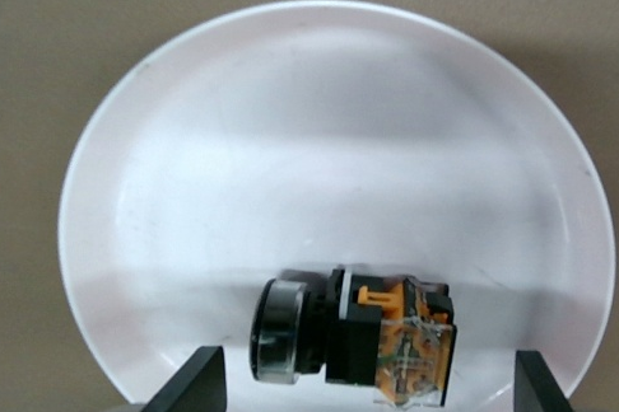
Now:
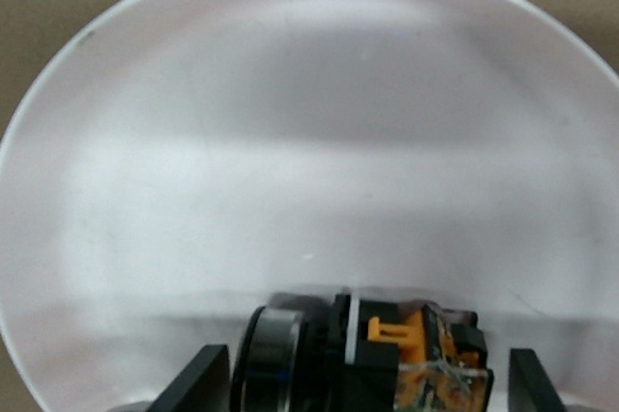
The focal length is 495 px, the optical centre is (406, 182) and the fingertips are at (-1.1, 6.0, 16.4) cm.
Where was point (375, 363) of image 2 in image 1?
[362, 319]
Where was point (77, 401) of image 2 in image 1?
[122, 354]
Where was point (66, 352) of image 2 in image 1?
[114, 316]
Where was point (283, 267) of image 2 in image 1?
[290, 247]
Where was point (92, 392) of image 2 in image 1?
[133, 348]
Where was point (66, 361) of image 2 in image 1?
[114, 323]
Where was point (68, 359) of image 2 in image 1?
[115, 321]
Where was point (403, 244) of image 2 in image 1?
[386, 228]
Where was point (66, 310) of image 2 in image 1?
[115, 283]
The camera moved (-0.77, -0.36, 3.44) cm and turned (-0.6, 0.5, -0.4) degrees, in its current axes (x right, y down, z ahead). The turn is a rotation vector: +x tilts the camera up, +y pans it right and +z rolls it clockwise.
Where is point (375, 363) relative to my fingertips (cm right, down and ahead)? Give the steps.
In image 1: (362, 319)
Lens distortion: small
Without the rotation = (362, 319) rotated by (0.6, -0.5, 0.4) degrees = (357, 313)
Shift in y = 313 − 363 = -50 px
Pixels from centre = 313 − 182 = 131 px
Depth = (focal length × move down − pixels from centre × move ahead) ÷ shift = (495 × (-0.36) − 131 × 3.44) ÷ (-50) = (-178.2 − 450.64) ÷ (-50) = -628.84 ÷ (-50) = 12.6 cm
Right of the camera = (x − centre x) × depth ÷ focal length = (375 − 406) × 12.6 ÷ 495 = -0.8 cm
Down from the camera = (y − centre y) × depth ÷ focal length = (363 − 182) × 12.6 ÷ 495 = 4.6 cm
From the fingertips = (right, down, depth) − fingertips = (-0.8, 4.6, 12.6) − (-1.1, 6.0, 16.4) = (0.3, -1.4, -3.8) cm
Between the fingers? maybe
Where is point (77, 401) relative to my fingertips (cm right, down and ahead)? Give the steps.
In image 1: (122, 354)
Lens distortion: small
Without the rotation = (122, 354) rotated by (0.6, -0.5, 0.4) degrees = (116, 347)
Shift in y = 347 − 401 = -54 px
Pixels from centre = 347 − 182 = 165 px
Depth = (focal length × move down − pixels from centre × move ahead) ÷ shift = (495 × (-0.36) − 165 × 3.44) ÷ (-54) = (-178.2 − 567.6) ÷ (-54) = -745.8 ÷ (-54) = 13.8 cm
Right of the camera ≈ -9.3 cm
Down from the camera ≈ 6.2 cm
From the fingertips = (right, down, depth) − fingertips = (-9.3, 6.2, 13.8) − (-1.1, 6.0, 16.4) = (-8.2, 0.2, -2.6) cm
Between the fingers? no
